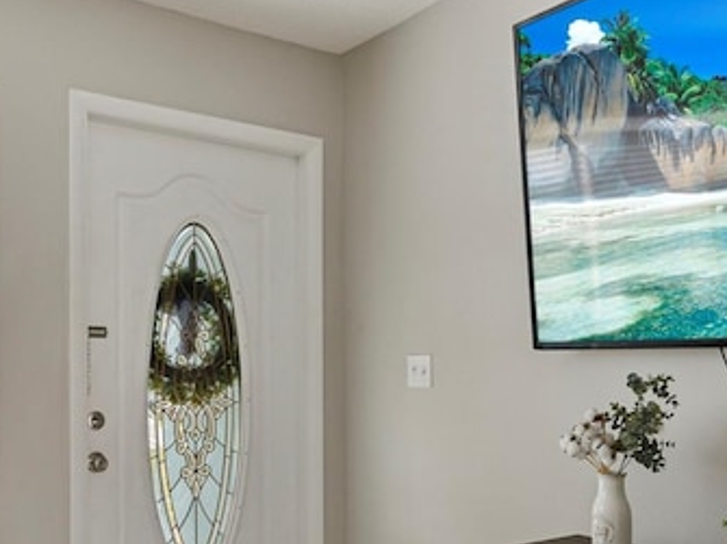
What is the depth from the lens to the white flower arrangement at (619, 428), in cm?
207.4
